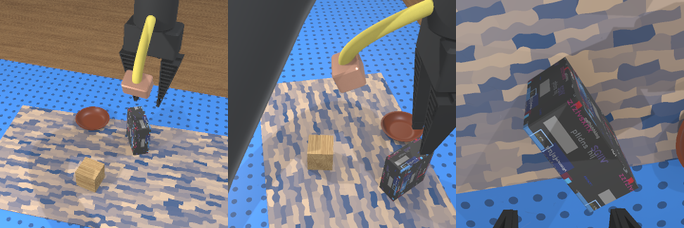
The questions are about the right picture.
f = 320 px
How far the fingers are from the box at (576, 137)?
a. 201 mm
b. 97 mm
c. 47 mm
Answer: c
